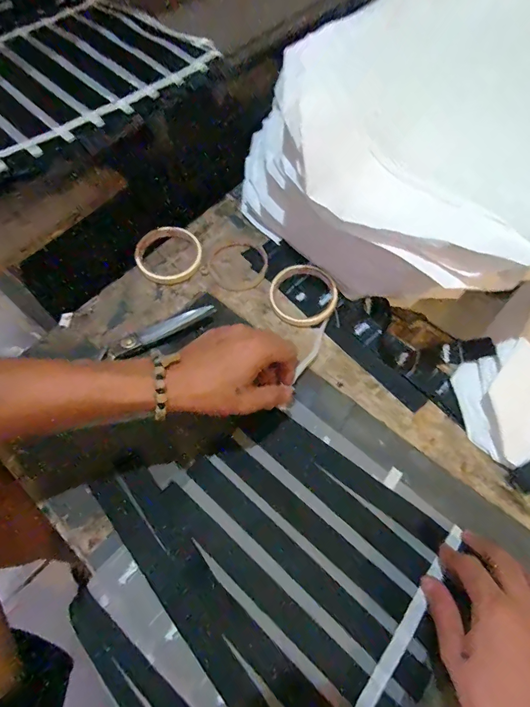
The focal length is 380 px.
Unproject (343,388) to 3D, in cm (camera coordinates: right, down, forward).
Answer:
(9.4, 4.2, 45.5)

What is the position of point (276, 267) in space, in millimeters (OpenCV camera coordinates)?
(16, -119, 529)

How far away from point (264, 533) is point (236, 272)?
0.33m

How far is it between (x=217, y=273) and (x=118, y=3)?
0.49 meters

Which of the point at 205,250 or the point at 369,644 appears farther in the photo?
the point at 205,250

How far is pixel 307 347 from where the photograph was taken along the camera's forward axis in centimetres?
47.2

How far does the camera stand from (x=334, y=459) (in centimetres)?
41.5

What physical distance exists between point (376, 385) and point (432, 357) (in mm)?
80

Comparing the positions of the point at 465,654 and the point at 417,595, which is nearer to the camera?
the point at 465,654

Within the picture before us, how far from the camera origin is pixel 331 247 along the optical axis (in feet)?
2.24

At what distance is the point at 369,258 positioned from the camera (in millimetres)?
692

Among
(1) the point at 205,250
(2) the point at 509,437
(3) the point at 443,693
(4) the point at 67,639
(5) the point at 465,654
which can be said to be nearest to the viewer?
(5) the point at 465,654

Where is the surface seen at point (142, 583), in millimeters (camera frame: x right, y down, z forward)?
(-113, 211, 349)

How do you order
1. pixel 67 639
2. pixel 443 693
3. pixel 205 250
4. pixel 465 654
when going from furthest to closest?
1. pixel 67 639
2. pixel 205 250
3. pixel 443 693
4. pixel 465 654

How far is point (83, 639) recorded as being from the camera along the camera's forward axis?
1.169ft

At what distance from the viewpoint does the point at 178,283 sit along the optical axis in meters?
0.52

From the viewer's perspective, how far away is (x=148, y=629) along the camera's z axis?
1.085 ft

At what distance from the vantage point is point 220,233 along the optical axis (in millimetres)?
560

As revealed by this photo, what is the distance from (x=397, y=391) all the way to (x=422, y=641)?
23.9 cm

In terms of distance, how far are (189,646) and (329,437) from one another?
9.06 inches

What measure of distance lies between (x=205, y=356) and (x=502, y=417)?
1.052 feet

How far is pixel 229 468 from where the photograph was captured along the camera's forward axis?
1.329 ft

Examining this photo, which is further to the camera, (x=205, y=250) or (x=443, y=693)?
(x=205, y=250)
